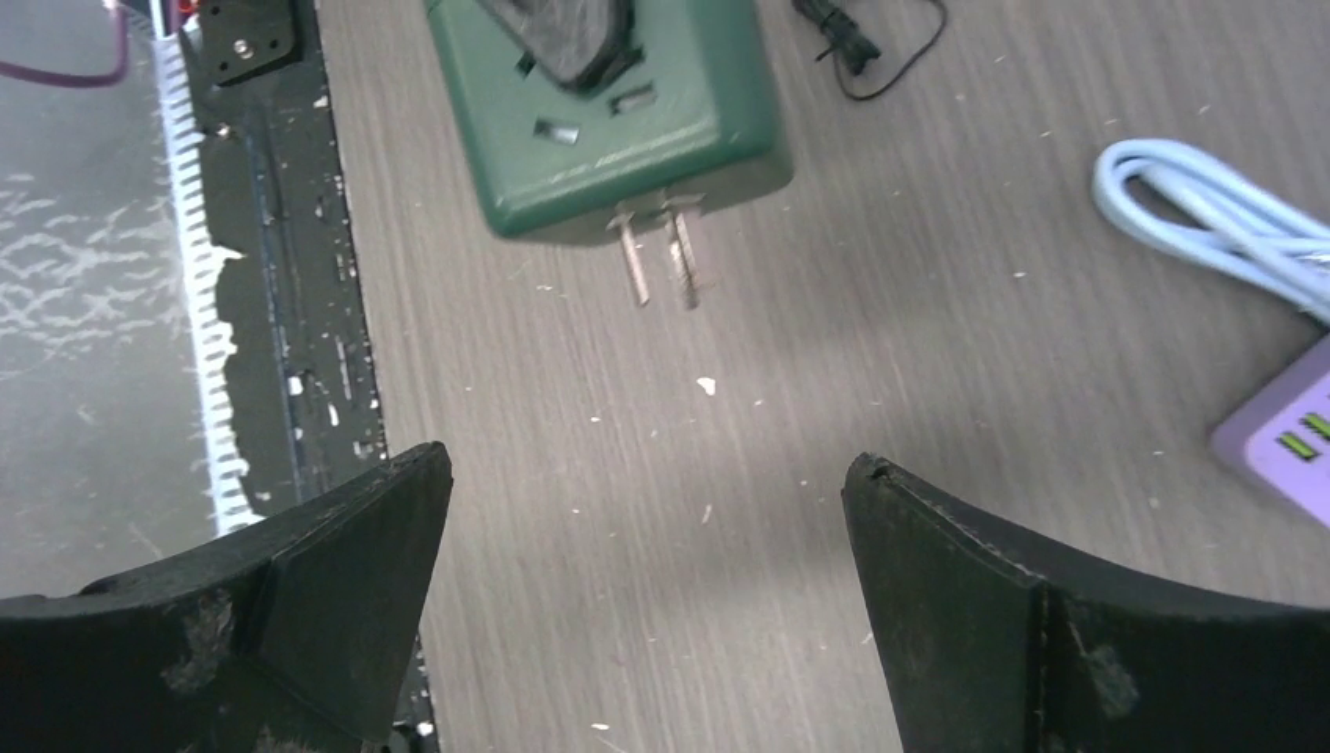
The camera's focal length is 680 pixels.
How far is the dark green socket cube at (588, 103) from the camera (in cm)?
11.8
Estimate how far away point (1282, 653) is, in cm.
4.7
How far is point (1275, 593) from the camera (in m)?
0.279
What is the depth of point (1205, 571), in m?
0.286
